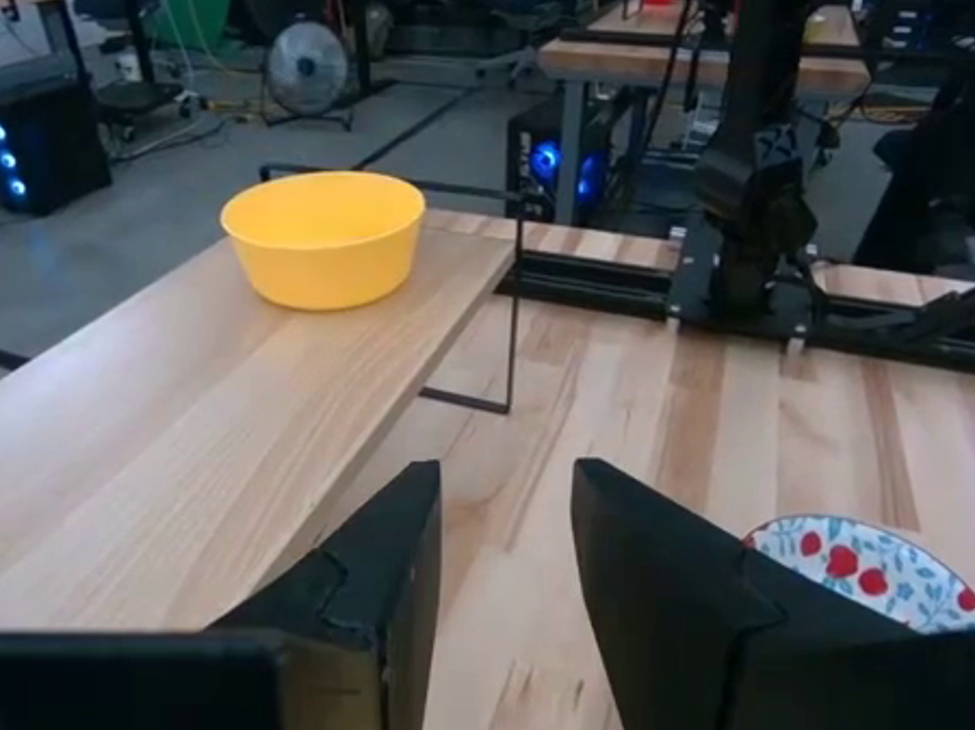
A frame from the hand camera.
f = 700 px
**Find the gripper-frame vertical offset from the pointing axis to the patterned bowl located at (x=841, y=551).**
down by 0.170 meters

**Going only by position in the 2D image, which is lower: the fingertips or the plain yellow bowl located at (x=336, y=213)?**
the fingertips

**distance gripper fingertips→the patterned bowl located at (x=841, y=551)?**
approx 0.356 meters

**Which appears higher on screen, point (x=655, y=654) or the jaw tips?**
the jaw tips

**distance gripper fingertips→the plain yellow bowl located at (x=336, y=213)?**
approx 0.359 meters

